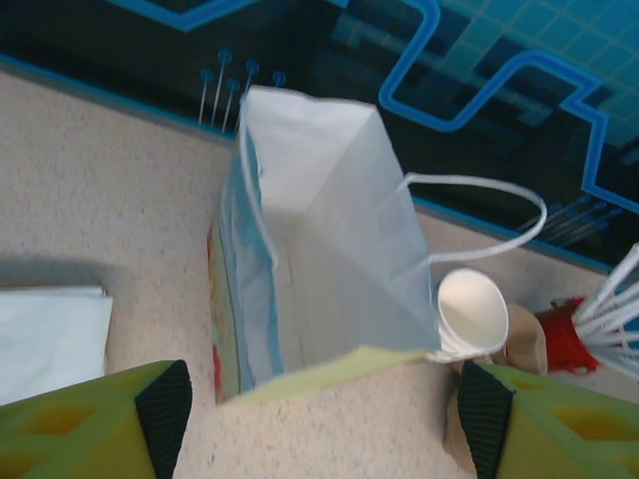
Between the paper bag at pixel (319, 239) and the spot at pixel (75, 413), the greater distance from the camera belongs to the paper bag at pixel (319, 239).
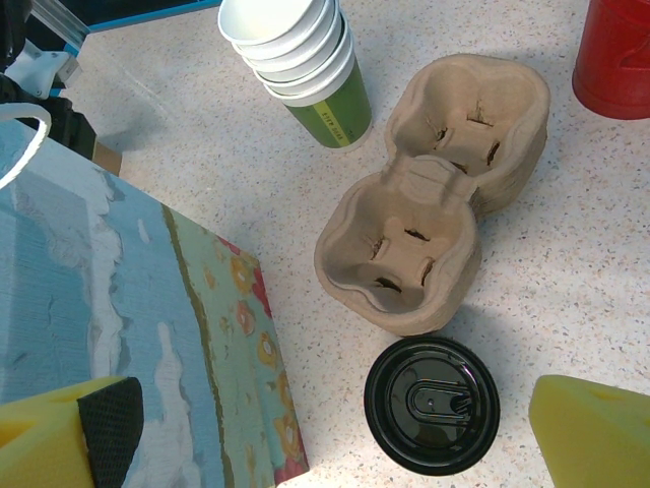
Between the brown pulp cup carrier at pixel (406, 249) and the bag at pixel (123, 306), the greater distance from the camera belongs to the brown pulp cup carrier.
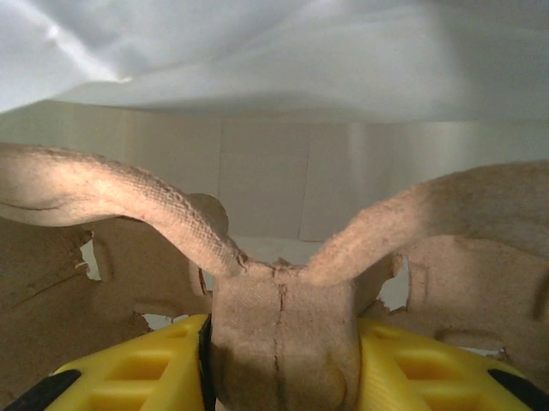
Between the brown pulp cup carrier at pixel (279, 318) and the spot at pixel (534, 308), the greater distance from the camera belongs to the spot at pixel (534, 308).
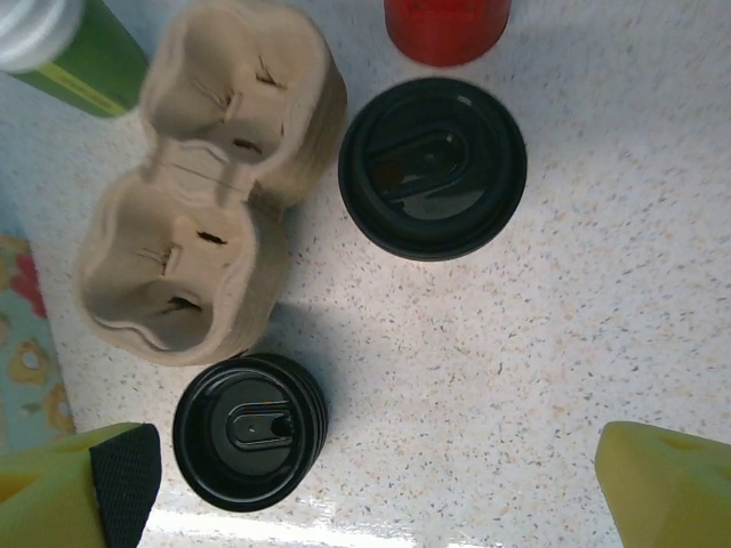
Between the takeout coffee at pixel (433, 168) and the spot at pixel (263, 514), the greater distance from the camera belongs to the spot at pixel (263, 514).
